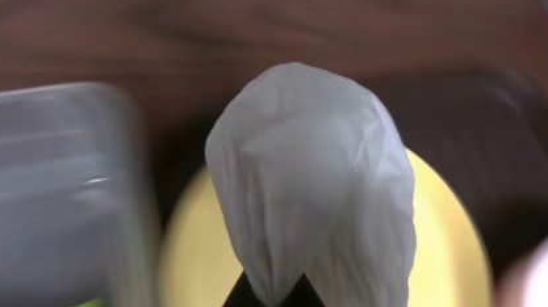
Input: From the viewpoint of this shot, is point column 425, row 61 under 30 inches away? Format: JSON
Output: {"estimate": true}
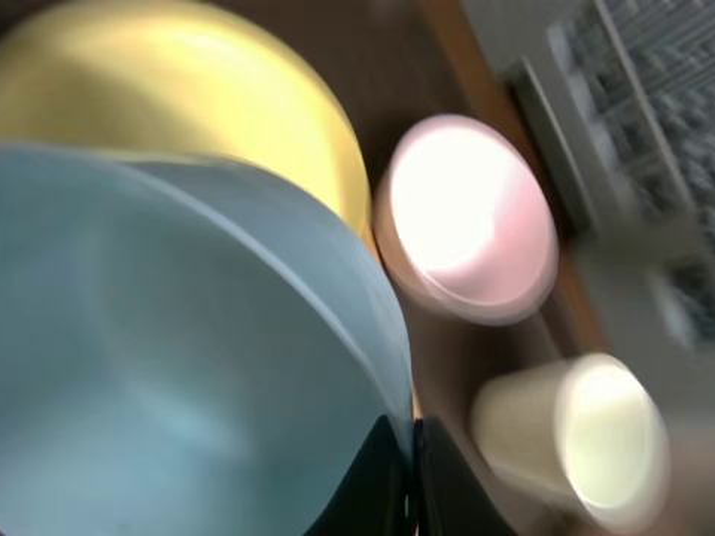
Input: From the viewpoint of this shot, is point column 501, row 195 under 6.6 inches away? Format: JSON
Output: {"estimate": false}
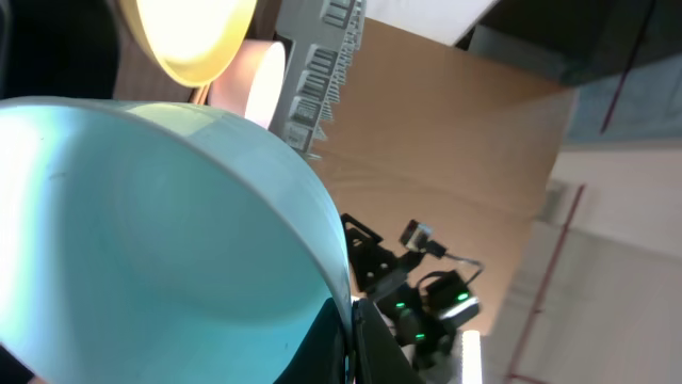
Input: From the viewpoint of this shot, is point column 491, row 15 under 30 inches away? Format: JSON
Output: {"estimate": false}
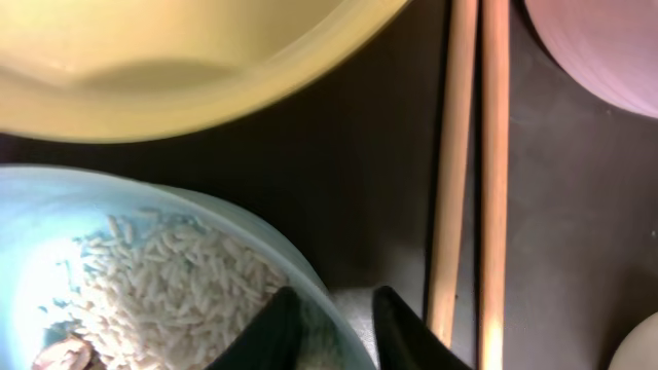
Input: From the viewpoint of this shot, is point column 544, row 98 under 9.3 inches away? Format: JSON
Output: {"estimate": true}
